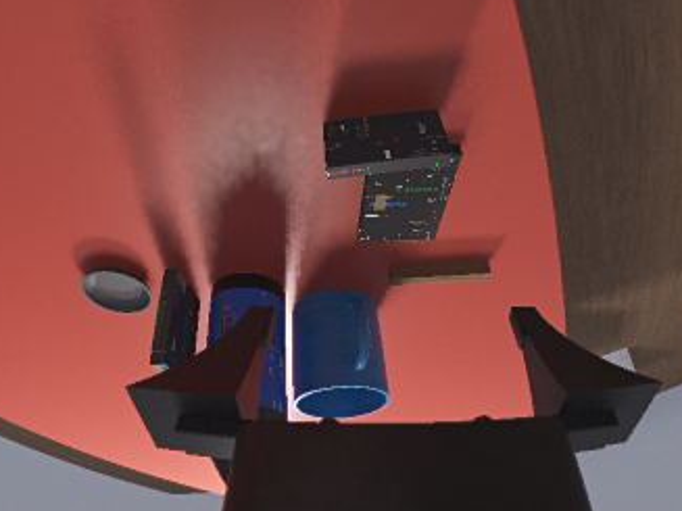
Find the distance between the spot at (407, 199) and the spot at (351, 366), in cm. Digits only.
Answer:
14.5
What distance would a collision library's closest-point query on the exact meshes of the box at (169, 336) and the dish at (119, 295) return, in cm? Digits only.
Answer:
1.8
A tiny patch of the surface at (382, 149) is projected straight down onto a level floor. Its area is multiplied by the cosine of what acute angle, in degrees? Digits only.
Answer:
89
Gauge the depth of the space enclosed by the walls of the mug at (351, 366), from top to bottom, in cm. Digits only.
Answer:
8.8
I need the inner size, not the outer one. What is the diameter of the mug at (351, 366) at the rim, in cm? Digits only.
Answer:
8.0
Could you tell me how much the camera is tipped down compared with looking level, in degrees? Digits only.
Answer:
37
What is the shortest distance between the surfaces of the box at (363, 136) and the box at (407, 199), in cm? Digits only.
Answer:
0.9
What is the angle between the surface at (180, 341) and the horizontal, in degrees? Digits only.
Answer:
90
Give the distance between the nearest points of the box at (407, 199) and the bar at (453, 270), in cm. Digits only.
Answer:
4.5
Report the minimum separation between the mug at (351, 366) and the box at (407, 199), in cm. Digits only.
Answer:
6.0
